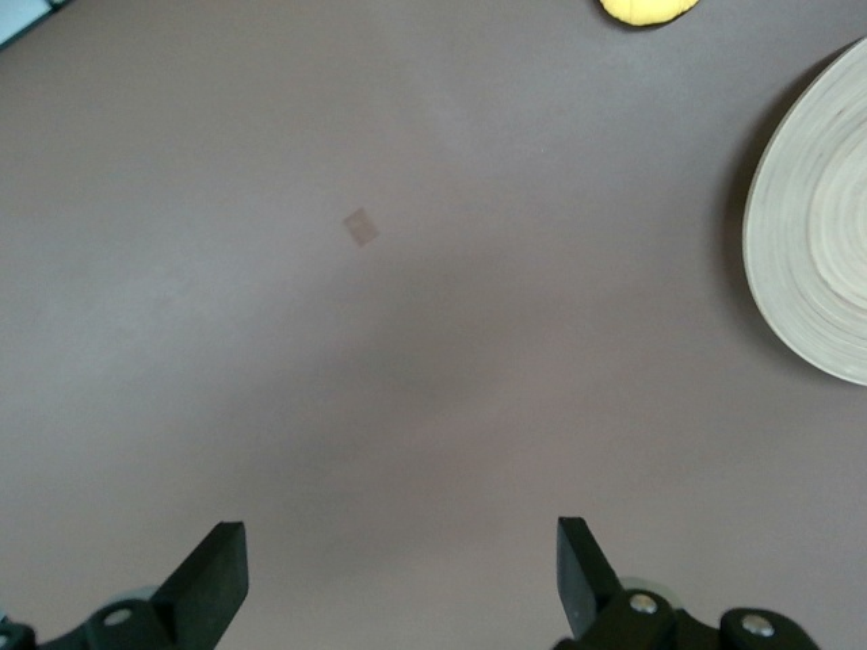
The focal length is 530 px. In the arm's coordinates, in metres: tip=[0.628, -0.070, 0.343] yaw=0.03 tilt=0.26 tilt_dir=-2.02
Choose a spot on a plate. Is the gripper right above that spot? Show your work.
Plate: pixel (827, 259)
Where the gripper would land: (469, 282)
Error right in the image: about 0.299 m
Error up in the image: about 0.025 m
Image right, in the arm's axes = (cos(yaw), sin(yaw)) = (cos(0.03), sin(0.03)) = (1.000, 0.030)
Image up, in the arm's axes = (-sin(yaw), cos(yaw)) = (-0.030, 1.000)
Move = error right * image right + error up * image up = 0.299 * (1.000, 0.030) + 0.025 * (-0.030, 1.000) = (0.298, 0.034) m
Goal = tip + move = (0.628, -0.070) + (0.298, 0.034) = (0.926, -0.036) m
Distance to move = sqrt(0.298^2 + 0.034^2) = 0.300 m
Lined up (within 0.02 m)? 0.300 >= 0.02, so no
